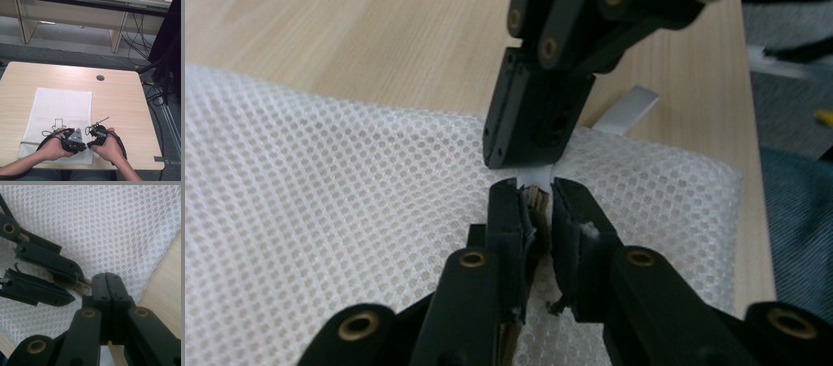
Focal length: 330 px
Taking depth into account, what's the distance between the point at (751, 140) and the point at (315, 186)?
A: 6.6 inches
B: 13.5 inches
A

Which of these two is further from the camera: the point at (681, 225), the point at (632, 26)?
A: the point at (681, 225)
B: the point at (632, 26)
A

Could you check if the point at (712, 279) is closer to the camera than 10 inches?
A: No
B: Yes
B

